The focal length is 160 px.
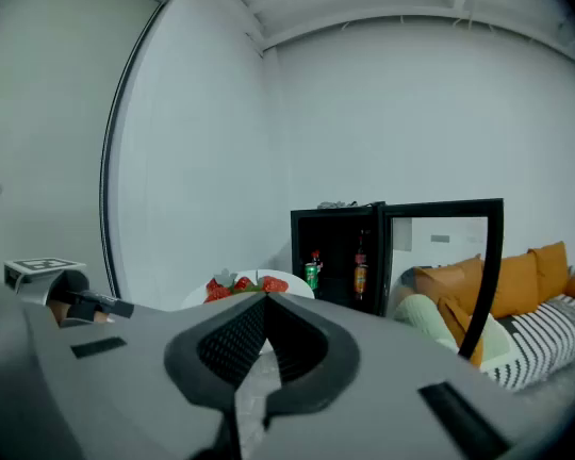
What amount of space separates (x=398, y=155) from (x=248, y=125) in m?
0.973

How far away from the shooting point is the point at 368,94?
84.5cm

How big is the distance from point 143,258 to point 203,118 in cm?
65.2

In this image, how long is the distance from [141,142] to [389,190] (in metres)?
1.249

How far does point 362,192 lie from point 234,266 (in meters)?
0.887

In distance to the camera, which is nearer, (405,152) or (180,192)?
(180,192)

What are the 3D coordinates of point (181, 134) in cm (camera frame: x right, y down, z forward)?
(-42.1, -38.2, 49.8)

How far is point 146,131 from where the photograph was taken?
370 mm

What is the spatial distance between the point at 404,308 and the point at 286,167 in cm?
111.6

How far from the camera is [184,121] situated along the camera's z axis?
0.502m

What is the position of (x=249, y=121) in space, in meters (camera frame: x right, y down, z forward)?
(-0.236, -0.707, 0.897)

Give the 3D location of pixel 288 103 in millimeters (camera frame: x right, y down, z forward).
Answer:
(27, -1021, 1087)

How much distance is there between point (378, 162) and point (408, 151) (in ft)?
0.674

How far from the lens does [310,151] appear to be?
107.3cm

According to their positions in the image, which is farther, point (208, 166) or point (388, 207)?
point (208, 166)

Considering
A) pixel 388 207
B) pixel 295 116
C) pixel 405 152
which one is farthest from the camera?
pixel 295 116

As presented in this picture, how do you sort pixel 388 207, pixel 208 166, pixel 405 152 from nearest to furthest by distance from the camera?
pixel 388 207
pixel 208 166
pixel 405 152

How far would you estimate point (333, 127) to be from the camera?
3.237 ft

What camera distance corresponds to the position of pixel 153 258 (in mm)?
434

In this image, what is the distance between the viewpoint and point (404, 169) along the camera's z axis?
85.2 centimetres

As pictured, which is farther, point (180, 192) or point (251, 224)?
point (251, 224)

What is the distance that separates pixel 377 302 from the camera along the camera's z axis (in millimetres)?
562

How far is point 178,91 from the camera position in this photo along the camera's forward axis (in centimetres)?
44.3
